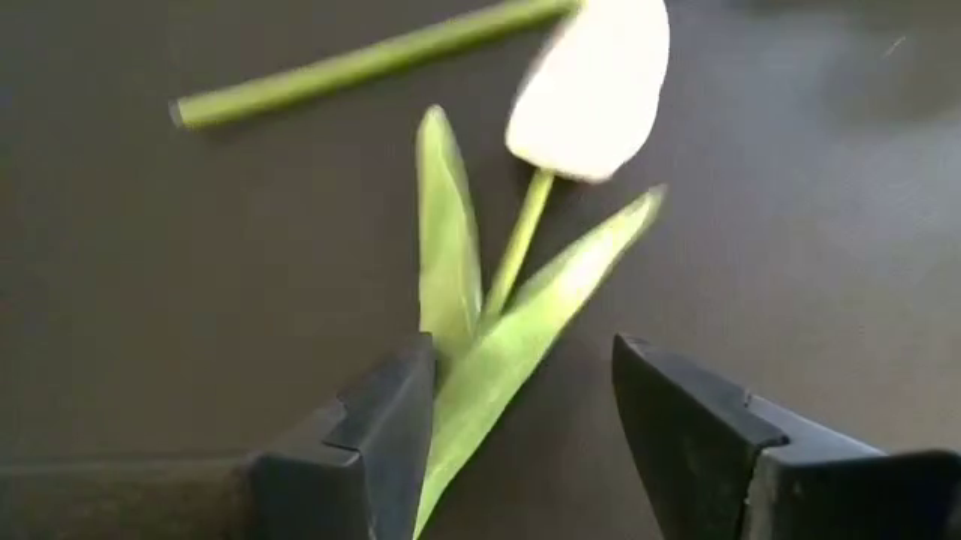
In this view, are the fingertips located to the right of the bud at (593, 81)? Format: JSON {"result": false}
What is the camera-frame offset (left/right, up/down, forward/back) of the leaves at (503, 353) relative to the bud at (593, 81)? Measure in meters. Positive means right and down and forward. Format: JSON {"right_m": -0.021, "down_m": 0.063, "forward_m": 0.004}
